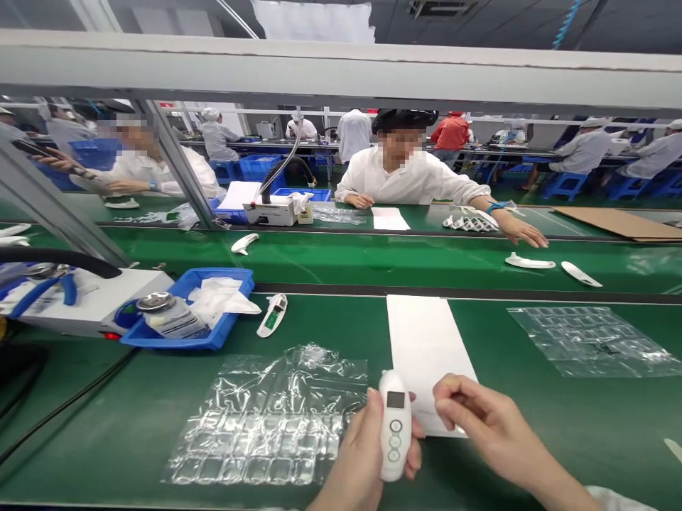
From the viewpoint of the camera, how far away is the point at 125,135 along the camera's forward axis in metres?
0.85

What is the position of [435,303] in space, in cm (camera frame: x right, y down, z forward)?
(21.0, 14.0, 47.9)

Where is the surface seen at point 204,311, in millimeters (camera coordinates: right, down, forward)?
(-263, 144, 448)

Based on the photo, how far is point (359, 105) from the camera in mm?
2586

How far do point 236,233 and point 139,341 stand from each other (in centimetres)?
55.3

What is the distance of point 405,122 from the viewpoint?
0.67 m

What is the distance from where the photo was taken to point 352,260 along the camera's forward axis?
40.94 inches

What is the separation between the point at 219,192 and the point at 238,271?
0.66m

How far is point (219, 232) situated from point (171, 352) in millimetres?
582

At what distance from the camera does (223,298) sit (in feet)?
1.51

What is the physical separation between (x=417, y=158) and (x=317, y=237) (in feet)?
2.00

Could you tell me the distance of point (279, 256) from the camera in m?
0.97

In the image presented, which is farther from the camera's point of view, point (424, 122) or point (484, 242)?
point (484, 242)

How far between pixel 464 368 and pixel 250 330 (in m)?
0.38

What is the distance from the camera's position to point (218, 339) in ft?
1.28

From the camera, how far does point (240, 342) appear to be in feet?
1.34

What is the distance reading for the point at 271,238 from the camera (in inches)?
35.53

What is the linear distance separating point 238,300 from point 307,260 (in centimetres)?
57.6

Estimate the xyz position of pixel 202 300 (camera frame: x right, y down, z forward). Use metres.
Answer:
(-0.279, 0.122, 0.470)
